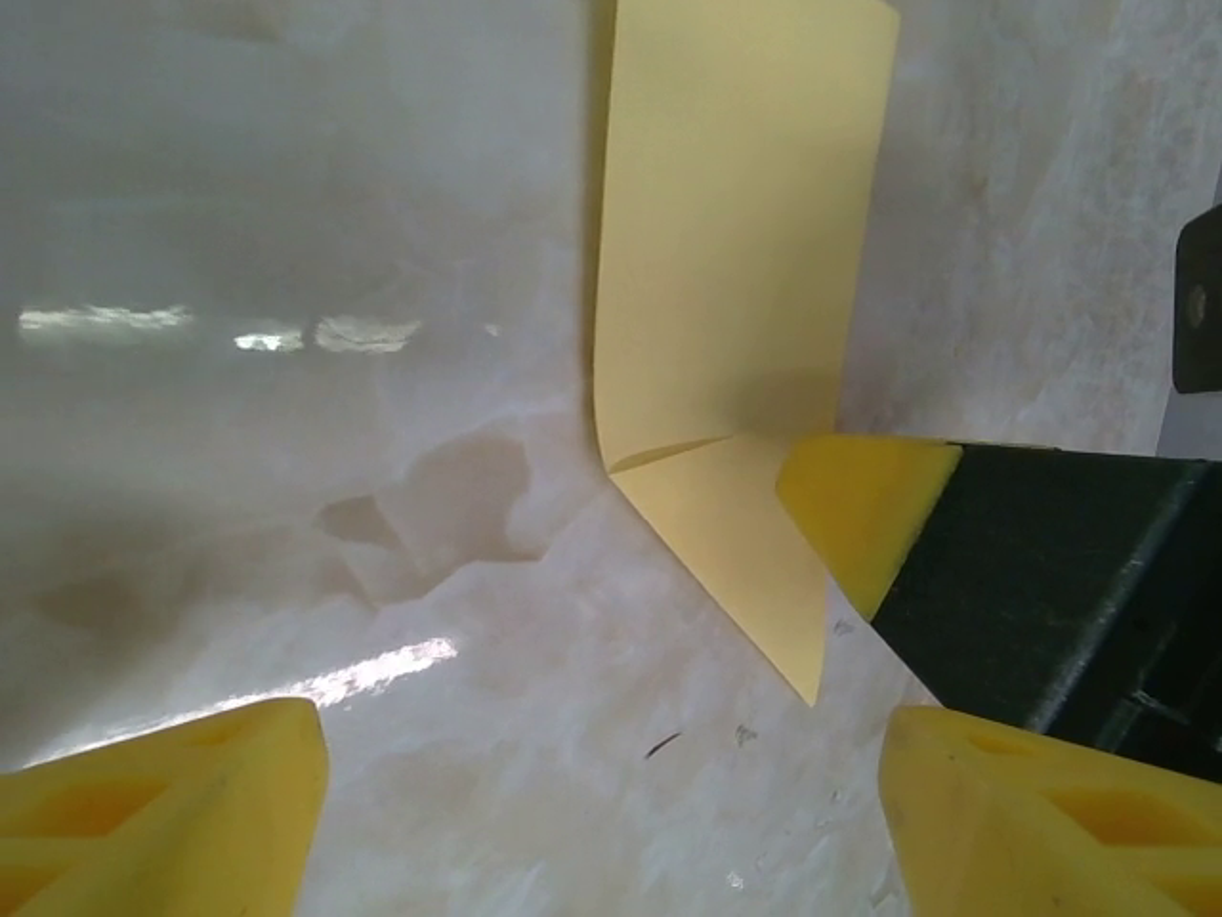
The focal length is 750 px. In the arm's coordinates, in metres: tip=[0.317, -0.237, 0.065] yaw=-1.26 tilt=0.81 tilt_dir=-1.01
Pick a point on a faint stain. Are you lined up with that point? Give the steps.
Faint stain: at (449, 488)
Going straight down, the gripper lands at: (393, 609)
Error right in the picture ≈ 0.012 m
Error up in the picture ≈ 0.019 m
Picture right, in the arm's axes = (cos(yaw), sin(yaw)) = (cos(-1.26), sin(-1.26)) = (0.306, -0.952)
Picture up, in the arm's axes = (-sin(yaw), cos(yaw)) = (0.952, 0.306)
Move = error right · picture right + error up · picture up = 0.012 · (0.306, -0.952) + 0.019 · (0.952, 0.306) = (0.022, -0.006) m
Goal = tip + move = (0.317, -0.237) + (0.022, -0.006) = (0.339, -0.243) m
Length of the move = √(0.022² + (-0.006)²) = 0.023 m
Lined up (within 0.02 m)? 0.023 ≥ 0.02, so no
